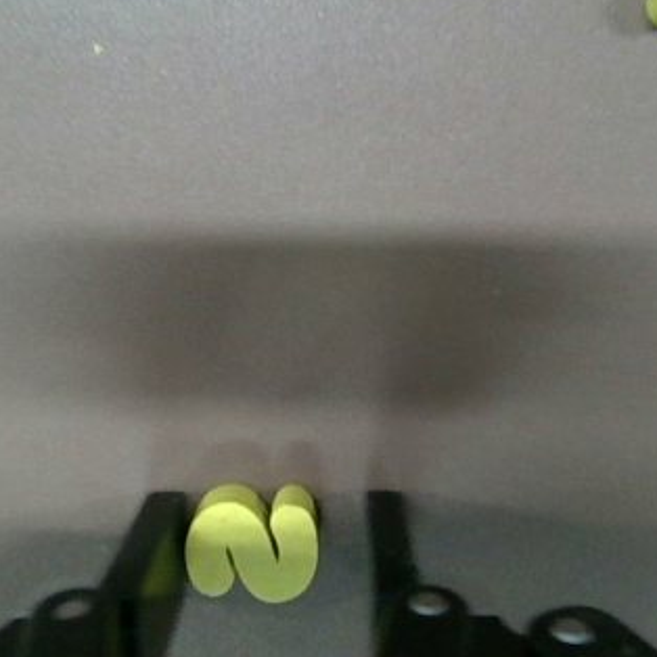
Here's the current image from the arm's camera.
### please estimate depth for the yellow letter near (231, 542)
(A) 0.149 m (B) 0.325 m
A

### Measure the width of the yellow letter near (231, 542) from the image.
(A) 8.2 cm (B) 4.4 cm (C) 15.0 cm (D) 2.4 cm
D

